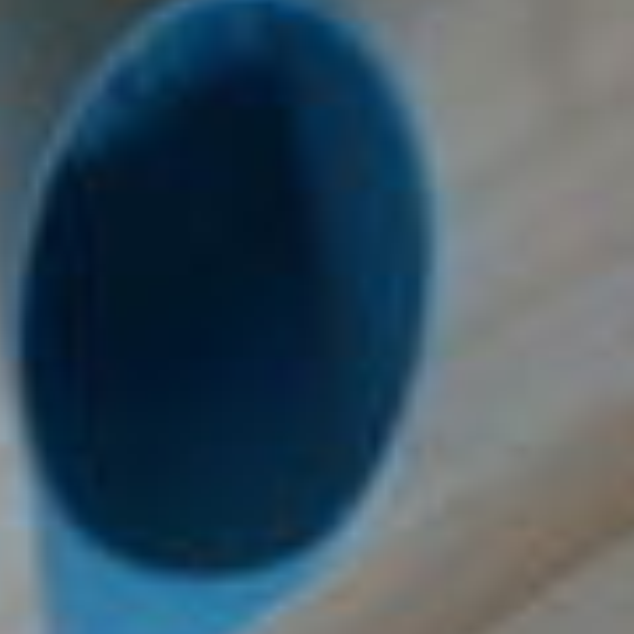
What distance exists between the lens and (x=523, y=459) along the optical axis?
0.377 m

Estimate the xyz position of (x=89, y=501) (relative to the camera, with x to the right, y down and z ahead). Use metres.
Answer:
(-0.042, 0.026, 0.238)

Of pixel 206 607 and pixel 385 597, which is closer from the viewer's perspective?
pixel 206 607

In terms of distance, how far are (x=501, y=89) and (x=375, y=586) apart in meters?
0.109

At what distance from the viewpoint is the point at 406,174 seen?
237mm

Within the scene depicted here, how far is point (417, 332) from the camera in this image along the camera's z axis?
238 mm

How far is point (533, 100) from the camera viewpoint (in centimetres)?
34.5

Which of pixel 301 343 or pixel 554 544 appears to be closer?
pixel 301 343

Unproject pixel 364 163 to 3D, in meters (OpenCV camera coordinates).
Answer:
(0.010, -0.023, 0.265)

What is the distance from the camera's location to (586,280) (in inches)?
14.42

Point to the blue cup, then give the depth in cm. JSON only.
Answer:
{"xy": [227, 322], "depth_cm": 30.1}

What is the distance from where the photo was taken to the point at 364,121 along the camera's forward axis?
261 millimetres

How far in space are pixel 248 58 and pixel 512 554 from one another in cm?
14.2

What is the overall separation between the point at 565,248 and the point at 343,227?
0.104m

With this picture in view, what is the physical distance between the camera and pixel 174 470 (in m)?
0.266

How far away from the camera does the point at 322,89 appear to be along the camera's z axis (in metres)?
0.287

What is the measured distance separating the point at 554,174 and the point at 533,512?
77 mm

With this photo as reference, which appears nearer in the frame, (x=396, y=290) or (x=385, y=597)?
(x=396, y=290)
